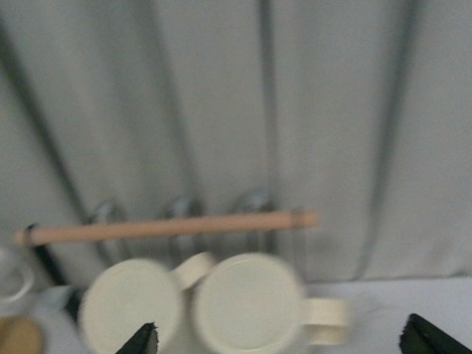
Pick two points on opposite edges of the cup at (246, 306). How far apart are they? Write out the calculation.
True span ≈ 9.3 cm
Endpoints: (205, 279), (312, 350)
Span in the image = √((312 − 205)² + (350 − 279)²) = 128 px
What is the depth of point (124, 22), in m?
0.265
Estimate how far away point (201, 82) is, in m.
0.284
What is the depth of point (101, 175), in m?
0.367
